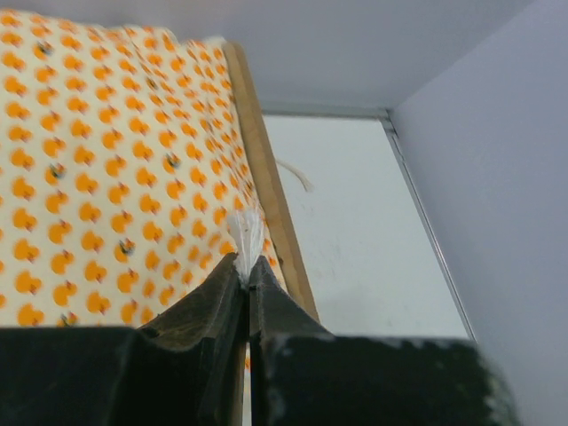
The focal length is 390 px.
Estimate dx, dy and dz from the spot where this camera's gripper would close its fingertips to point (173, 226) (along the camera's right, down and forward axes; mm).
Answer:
(-72, -8, 148)

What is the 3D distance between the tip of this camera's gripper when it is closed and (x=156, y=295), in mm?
172

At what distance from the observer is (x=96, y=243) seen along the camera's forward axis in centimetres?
26.8

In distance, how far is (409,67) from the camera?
726 mm

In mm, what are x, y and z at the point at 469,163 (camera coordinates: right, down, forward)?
(357, -95, 764)

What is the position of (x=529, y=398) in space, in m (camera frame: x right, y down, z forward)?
(0.443, 0.335, 0.711)

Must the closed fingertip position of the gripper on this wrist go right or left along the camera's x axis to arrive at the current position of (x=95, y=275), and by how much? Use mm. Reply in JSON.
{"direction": "left", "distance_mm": 119}

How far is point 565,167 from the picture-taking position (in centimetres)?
63.9

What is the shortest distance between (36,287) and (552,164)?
29.21 inches

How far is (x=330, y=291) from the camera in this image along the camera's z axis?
587mm

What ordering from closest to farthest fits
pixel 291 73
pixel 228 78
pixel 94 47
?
1. pixel 94 47
2. pixel 228 78
3. pixel 291 73

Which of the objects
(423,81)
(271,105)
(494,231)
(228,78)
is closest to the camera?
(228,78)

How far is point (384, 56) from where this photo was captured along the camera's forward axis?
0.67 m

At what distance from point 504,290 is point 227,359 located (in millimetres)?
779

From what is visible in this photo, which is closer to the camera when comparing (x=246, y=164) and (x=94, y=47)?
(x=94, y=47)

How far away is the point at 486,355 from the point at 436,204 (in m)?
0.31

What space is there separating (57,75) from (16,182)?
3.76 inches

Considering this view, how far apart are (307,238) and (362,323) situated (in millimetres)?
155

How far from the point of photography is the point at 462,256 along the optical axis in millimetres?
786

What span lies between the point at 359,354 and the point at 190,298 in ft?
0.23

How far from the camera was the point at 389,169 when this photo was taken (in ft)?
2.55

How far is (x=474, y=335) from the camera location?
763 mm

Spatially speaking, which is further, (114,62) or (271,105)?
(271,105)

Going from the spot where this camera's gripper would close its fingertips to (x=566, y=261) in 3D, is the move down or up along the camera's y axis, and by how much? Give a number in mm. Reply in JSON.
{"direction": "down", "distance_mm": 61}

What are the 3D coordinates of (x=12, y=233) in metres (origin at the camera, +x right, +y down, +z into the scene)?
(-0.183, 0.014, 0.247)

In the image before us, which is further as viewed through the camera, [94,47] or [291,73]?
[291,73]

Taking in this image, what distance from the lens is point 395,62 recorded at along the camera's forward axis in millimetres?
697
